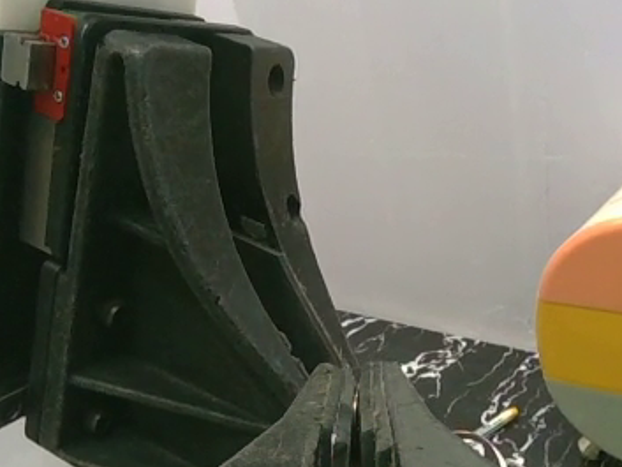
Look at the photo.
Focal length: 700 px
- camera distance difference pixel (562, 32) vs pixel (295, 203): 47.7 centimeters.
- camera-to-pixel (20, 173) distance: 14.8 centimeters.
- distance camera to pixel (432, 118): 79.8 centimeters.
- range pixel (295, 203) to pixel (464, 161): 64.1 centimeters.
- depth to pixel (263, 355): 14.8 centimeters.
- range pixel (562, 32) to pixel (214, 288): 61.0 centimeters.
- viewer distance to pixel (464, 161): 79.0 centimeters.
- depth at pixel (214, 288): 14.4 centimeters.
